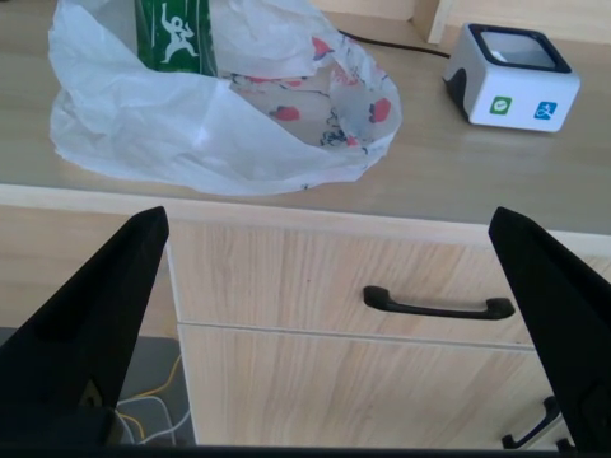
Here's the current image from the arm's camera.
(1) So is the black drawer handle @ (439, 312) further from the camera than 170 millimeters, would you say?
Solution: yes
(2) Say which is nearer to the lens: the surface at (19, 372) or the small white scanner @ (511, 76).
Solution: the surface at (19, 372)
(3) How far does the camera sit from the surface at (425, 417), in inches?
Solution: 19.5 inches
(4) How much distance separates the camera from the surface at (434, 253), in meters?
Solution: 0.317 meters
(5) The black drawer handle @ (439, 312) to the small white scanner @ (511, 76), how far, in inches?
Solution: 8.8 inches
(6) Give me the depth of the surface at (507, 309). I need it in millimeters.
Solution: 348 millimeters
